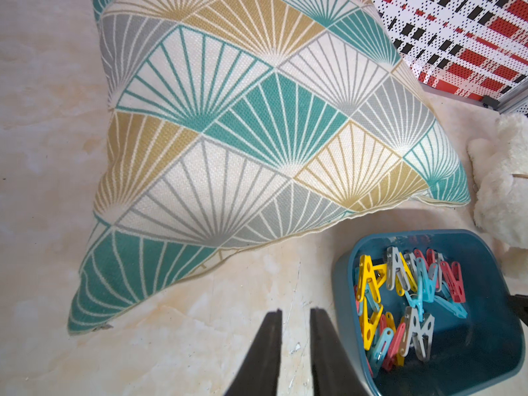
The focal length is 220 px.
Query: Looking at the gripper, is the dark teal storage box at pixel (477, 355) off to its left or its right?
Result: right
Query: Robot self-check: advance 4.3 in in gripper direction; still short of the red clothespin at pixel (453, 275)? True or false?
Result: true
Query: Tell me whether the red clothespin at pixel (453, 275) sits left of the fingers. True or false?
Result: false
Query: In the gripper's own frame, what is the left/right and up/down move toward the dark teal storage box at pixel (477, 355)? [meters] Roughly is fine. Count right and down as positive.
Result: [0.25, 0.23]
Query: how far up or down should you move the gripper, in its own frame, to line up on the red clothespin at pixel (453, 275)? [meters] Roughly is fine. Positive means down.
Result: 0.17
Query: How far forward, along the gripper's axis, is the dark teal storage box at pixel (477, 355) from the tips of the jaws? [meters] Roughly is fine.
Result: 0.12
